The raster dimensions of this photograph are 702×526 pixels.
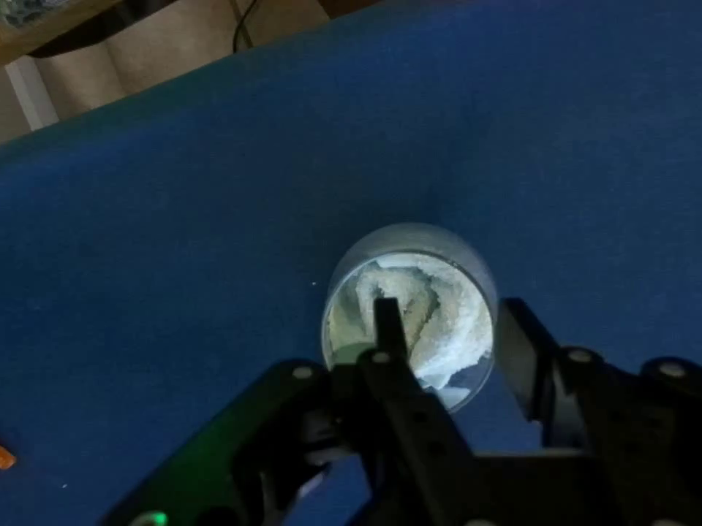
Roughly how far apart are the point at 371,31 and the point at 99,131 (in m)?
0.175

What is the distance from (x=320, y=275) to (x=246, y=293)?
4.9cm

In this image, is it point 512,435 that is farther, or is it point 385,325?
point 512,435

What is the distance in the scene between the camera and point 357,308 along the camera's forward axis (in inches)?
9.17

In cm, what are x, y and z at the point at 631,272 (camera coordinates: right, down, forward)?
(15.9, 0.5, 30.3)

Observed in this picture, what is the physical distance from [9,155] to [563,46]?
0.339 meters

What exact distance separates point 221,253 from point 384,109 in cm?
13.1

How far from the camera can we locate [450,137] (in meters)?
0.303

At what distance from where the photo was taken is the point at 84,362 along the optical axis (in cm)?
35.9

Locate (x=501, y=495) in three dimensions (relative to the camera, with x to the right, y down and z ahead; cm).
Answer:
(2.3, 3.6, 8.2)

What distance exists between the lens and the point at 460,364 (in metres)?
0.223

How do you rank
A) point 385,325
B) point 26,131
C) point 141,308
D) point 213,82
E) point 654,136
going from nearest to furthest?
point 385,325 < point 654,136 < point 213,82 < point 141,308 < point 26,131

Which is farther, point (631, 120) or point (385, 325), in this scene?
point (631, 120)

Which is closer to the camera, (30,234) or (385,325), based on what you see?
(385,325)

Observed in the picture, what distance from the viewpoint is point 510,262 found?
1.022ft

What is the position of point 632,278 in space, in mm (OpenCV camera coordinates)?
(160, 9, 303)

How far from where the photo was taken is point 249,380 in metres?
0.346

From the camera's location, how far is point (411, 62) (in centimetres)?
29.8

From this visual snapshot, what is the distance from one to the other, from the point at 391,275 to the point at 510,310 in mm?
79

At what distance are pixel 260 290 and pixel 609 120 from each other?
0.222 m

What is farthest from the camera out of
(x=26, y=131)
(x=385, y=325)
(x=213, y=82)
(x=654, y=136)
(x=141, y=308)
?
(x=26, y=131)

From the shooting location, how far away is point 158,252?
1.113 ft

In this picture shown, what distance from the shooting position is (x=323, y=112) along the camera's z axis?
12.21 inches
